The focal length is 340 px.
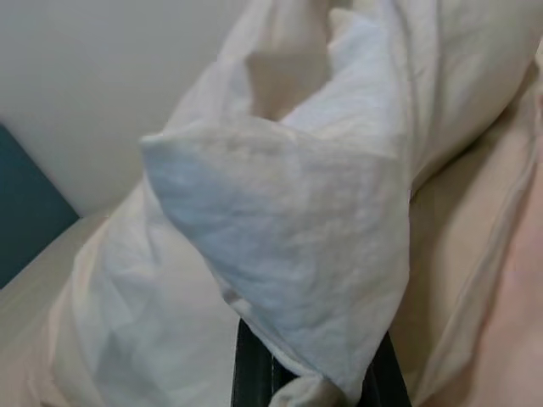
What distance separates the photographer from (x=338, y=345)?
60mm

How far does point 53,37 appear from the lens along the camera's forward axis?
2.790 feet

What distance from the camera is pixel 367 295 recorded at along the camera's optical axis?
0.061m

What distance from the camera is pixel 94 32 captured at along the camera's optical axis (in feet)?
2.749

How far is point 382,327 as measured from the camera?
2.45 inches

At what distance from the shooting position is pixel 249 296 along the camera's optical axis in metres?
0.062

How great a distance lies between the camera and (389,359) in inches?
2.43

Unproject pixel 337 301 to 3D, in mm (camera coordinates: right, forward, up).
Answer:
(11, 59, -18)

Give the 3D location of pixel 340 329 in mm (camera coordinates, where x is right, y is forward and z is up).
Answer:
(12, 60, -23)

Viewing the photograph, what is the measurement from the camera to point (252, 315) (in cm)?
6.4

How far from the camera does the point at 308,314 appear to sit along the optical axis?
59 mm

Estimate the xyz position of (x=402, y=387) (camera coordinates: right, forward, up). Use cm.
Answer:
(2.3, 6.0, -3.3)
